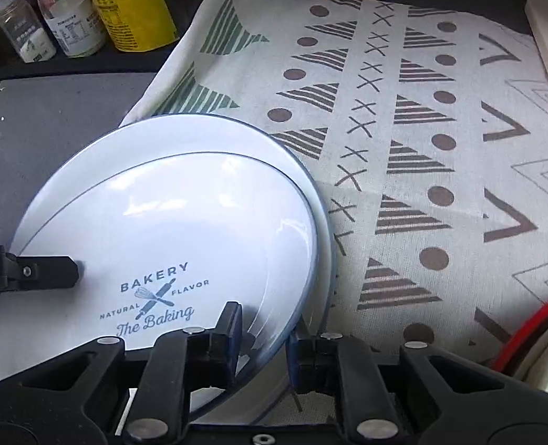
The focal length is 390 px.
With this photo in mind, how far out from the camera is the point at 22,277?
0.17 m

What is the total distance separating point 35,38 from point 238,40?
0.24 m

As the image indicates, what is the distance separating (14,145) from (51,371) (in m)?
0.35

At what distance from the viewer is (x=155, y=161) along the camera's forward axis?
0.21m

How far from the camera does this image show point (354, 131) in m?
0.27

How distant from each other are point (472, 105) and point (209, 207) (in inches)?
8.46

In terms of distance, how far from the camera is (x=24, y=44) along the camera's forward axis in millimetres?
344

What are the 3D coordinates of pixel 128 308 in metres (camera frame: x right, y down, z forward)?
(-0.075, 0.044, 0.189)

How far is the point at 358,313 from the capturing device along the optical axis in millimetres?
213

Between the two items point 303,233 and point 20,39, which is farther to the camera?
point 20,39

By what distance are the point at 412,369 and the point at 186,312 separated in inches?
5.00

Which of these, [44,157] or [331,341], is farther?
[44,157]

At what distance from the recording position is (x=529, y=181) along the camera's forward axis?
231 mm

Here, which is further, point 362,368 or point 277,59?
point 277,59

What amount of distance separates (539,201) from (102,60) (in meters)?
0.40

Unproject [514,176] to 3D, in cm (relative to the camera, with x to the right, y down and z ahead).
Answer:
(16.8, -3.2, 23.5)

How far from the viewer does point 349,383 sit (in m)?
0.07

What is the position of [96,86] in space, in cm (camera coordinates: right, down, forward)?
(-17.5, -13.6, 34.5)

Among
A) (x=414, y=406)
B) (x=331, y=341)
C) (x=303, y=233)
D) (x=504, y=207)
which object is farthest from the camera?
(x=504, y=207)

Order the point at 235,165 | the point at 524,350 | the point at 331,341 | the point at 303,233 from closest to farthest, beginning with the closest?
the point at 331,341 → the point at 524,350 → the point at 303,233 → the point at 235,165

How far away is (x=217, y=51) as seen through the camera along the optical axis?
1.042 ft

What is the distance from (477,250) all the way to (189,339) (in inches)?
7.46

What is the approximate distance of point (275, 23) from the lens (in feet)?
1.10
